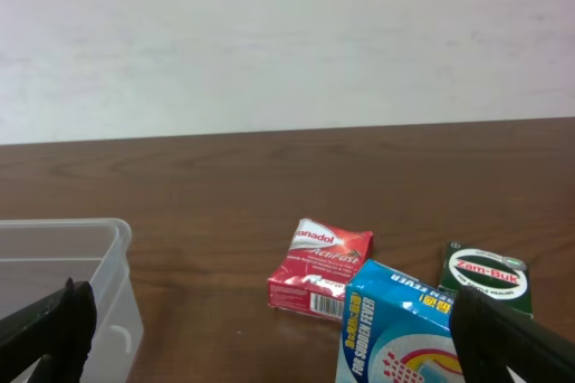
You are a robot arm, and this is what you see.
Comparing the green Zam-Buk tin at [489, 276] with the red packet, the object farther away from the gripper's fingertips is the green Zam-Buk tin.
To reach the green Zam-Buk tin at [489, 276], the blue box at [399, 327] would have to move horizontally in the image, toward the right.
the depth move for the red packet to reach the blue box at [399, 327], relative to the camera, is closer
